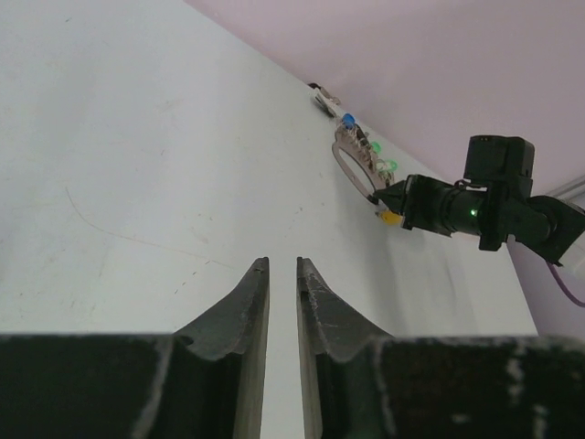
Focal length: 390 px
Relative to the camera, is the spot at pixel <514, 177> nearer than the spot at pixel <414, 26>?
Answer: Yes.
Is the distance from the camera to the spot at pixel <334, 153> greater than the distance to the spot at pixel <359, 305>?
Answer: Yes.
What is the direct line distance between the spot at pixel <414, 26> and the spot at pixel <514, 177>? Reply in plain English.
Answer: Straight-line distance, the spot at pixel <414, 26> to the spot at pixel <514, 177>: 0.30 m.
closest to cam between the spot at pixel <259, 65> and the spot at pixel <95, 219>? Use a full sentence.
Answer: In the depth comparison of the spot at pixel <259, 65> and the spot at pixel <95, 219>, the closer one is the spot at pixel <95, 219>.
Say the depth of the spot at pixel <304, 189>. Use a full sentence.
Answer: In this image, the depth of the spot at pixel <304, 189> is roughly 0.53 m.
